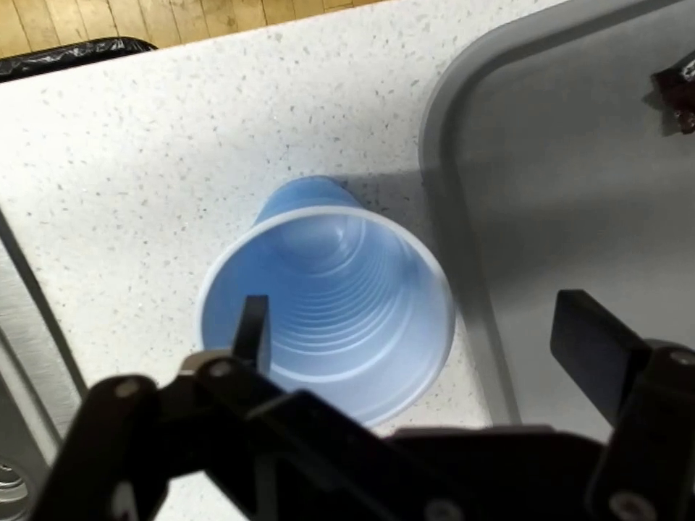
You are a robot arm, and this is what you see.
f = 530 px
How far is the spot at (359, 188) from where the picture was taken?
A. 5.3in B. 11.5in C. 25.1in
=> B
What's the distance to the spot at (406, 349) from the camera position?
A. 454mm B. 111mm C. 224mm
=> C
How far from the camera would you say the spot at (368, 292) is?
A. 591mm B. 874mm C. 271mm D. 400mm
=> C
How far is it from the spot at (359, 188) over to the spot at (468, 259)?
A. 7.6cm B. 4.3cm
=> A
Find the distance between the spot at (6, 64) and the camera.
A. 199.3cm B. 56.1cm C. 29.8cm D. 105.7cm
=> B
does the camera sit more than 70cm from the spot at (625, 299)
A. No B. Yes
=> A
